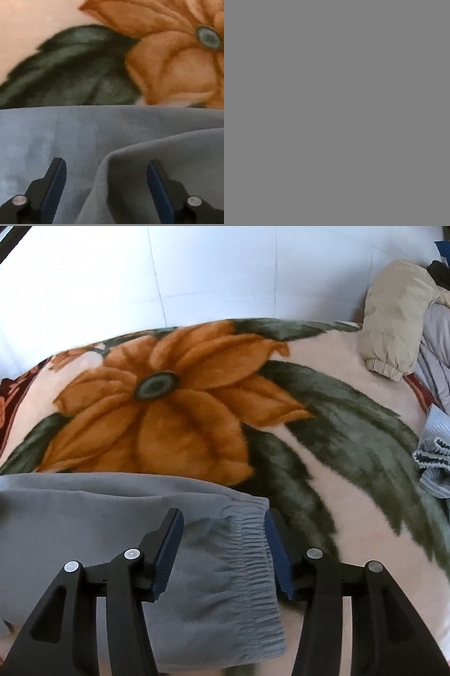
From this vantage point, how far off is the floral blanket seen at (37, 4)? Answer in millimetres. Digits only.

275

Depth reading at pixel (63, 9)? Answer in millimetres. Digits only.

285

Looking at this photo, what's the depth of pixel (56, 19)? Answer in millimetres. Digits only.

274

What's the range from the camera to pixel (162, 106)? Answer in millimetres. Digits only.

217

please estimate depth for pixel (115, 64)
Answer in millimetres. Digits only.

257

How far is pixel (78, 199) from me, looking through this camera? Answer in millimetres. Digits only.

152

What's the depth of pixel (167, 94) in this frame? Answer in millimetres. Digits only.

248

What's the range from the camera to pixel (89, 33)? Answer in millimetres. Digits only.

277

